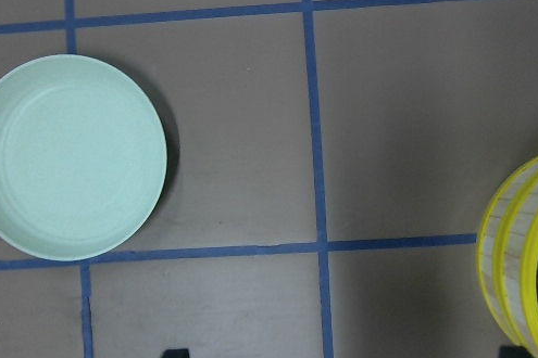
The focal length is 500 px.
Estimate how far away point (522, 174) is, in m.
0.459
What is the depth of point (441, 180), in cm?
49.3
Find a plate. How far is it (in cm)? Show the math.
Pixel: (65, 143)
Edges: (65, 55), (65, 259)
Apparent span = 259 − 55 = 204 px
Real span ≈ 19.8 cm
Depth = focal length × real span ÷ apparent span = 500 × 19.8 ÷ 204 = 48.5 cm
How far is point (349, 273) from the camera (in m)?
0.497
